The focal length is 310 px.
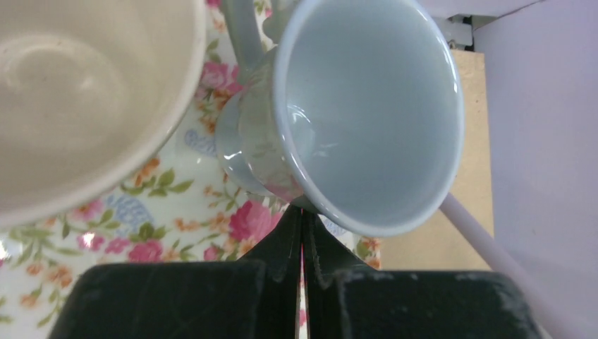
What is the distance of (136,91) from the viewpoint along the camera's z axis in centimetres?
14.5

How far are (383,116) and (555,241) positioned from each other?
0.29 metres

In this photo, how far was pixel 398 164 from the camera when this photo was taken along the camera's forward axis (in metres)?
0.12

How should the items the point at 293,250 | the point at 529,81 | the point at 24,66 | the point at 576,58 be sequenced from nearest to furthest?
the point at 293,250 < the point at 24,66 < the point at 576,58 < the point at 529,81

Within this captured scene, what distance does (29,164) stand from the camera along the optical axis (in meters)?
0.12

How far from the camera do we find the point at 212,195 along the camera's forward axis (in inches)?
6.55

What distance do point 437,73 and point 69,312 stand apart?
0.12m

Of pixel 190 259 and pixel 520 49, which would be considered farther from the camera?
pixel 520 49

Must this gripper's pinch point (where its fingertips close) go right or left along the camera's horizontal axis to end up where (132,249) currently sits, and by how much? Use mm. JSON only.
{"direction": "left", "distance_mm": 81}

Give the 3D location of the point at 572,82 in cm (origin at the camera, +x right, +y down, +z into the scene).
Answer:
(24.7, -8.3, 27.9)

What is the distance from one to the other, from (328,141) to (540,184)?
0.28 meters

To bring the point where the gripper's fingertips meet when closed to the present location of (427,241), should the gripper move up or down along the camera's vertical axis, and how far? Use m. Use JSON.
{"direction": "down", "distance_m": 0.033}

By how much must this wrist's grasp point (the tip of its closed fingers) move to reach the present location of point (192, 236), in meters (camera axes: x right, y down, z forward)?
(-0.057, 0.007, 0.013)

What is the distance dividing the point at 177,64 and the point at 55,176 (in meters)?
0.09

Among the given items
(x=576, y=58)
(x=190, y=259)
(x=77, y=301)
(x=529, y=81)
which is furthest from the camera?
(x=529, y=81)

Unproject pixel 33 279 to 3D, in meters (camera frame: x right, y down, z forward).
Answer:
(-0.115, 0.045, 0.128)

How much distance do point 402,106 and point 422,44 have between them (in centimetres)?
2.4

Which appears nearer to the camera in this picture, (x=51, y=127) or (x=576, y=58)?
(x=51, y=127)

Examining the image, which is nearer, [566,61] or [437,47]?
[437,47]

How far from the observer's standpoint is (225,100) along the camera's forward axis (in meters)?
0.17

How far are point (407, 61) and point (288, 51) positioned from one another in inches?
2.34

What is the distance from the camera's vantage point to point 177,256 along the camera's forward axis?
157mm

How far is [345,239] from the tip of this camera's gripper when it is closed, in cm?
7.7

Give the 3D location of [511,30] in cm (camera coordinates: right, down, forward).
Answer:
(21.4, -14.8, 31.4)

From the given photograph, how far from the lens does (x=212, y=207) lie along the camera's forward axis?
0.546 ft

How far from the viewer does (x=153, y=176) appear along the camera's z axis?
15.1 centimetres

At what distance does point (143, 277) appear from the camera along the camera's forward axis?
33mm
